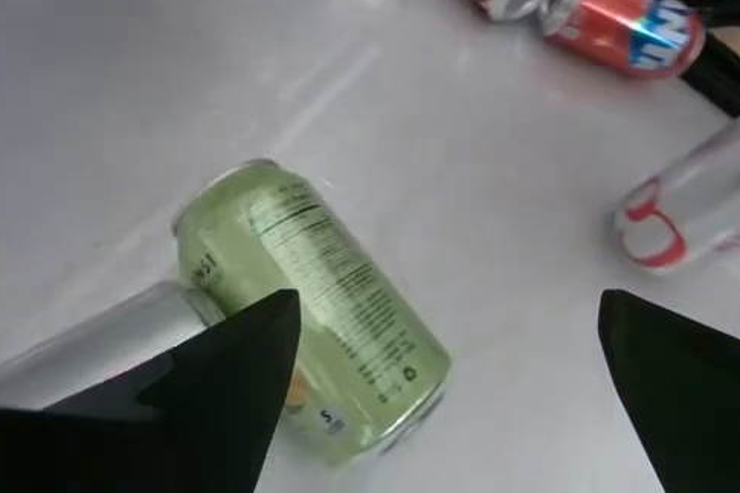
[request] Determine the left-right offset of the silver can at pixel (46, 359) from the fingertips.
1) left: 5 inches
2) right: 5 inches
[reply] 1)
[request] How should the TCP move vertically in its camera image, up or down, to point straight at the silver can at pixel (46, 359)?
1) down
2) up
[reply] 1)
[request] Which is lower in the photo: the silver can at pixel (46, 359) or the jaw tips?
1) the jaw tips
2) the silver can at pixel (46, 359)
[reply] 2)
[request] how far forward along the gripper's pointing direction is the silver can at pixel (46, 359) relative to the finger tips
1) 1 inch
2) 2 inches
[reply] 1)
